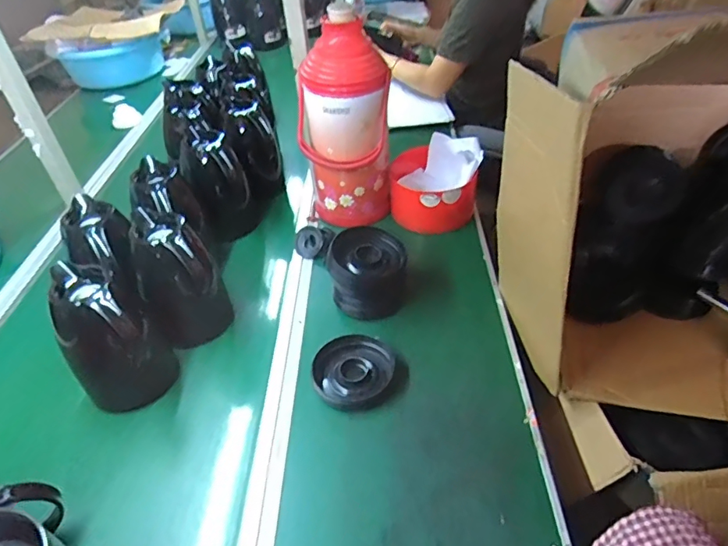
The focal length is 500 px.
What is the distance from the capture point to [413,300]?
2.723 ft

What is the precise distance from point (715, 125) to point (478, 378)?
0.565m

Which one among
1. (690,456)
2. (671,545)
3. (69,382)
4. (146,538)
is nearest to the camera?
(671,545)

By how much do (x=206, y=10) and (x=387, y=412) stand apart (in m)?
1.989

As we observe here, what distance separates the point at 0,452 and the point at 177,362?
0.814 ft

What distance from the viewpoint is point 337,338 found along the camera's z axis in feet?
2.582

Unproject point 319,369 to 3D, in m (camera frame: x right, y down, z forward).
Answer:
(-0.067, 0.146, 0.751)

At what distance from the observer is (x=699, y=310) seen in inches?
31.49

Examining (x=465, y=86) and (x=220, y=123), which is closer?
(x=220, y=123)

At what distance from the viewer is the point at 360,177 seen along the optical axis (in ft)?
3.182

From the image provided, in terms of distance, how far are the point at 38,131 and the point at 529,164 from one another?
982 mm

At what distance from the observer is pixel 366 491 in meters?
0.609

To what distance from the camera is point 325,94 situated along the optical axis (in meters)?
0.874

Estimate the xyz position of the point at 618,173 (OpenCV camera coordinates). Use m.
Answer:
(0.442, -0.173, 0.864)

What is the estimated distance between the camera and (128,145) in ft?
4.542

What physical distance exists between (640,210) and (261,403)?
0.714 metres

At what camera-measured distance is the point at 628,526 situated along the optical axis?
1.672 ft

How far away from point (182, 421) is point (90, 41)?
1.459 m

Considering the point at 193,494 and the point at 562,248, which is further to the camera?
the point at 193,494

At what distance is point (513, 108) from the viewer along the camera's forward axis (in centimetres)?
68.1

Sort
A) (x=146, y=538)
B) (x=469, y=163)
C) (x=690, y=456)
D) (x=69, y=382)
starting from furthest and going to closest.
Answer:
(x=469, y=163) → (x=69, y=382) → (x=690, y=456) → (x=146, y=538)

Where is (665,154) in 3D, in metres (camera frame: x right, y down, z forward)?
(0.520, -0.205, 0.858)

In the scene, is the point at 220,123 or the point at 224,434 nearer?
the point at 224,434
